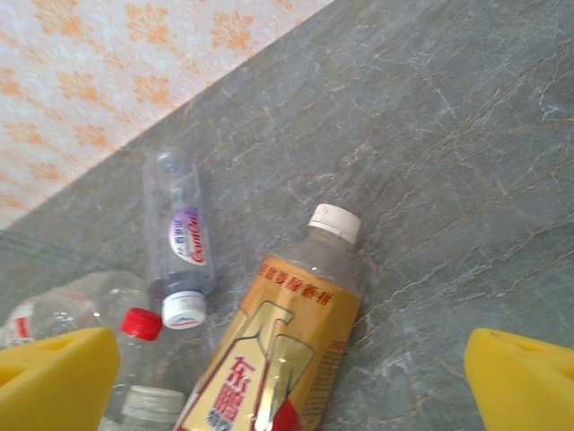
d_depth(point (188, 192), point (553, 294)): 16 centimeters
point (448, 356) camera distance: 19 centimeters
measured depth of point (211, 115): 43 centimeters
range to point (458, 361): 19 centimeters
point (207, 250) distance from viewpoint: 30 centimeters
